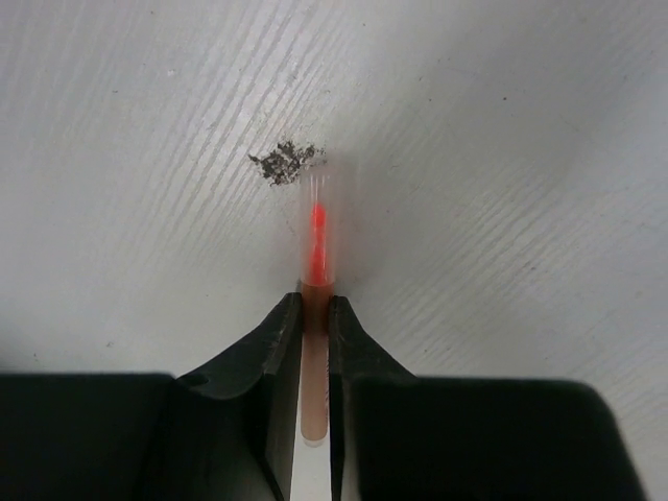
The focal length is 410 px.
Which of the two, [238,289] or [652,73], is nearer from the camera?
[652,73]

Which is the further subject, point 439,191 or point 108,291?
point 108,291

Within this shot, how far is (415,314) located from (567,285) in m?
0.052

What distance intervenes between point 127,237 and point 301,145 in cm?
7.2

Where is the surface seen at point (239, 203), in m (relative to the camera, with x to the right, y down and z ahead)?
(-0.030, -0.018, 0.135)

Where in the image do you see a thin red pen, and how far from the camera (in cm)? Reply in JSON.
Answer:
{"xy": [317, 224], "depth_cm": 13.6}

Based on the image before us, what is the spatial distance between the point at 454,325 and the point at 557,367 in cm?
4.5

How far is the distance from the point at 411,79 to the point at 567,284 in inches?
3.40

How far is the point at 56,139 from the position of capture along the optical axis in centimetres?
13.1

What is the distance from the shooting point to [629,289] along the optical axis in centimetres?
13.7

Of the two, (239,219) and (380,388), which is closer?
(380,388)

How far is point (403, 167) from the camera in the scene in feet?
0.411

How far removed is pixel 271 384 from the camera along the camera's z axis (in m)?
0.075

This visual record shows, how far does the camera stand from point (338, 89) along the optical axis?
117mm

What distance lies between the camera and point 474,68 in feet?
0.364

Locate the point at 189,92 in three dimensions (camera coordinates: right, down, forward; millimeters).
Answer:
(-42, -49, 121)

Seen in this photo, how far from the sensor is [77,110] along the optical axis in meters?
0.126

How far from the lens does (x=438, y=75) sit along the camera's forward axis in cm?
11.3
